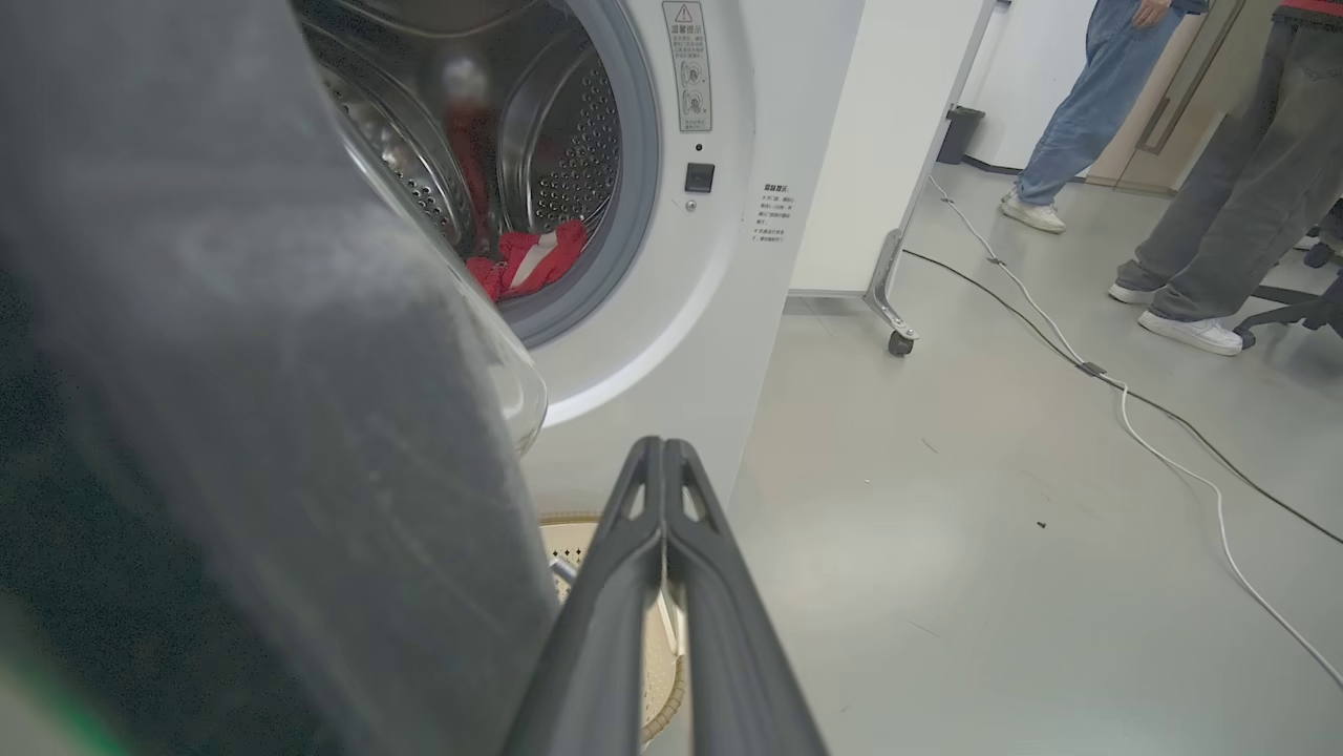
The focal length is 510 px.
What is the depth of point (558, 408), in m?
0.47
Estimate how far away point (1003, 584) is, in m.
0.66
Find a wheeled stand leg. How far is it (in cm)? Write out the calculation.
Pixel: (902, 334)
Edge pixels: (880, 253), (897, 355)
Size in pixels = √((897 - 880)² + (355 - 253)²) = 103 px
Actual size ≈ 23.2 cm
Distance from the camera = focal length · actual size / size in pixels = 510 · 23.2 / 103 = 114.9 cm
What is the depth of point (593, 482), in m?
0.53
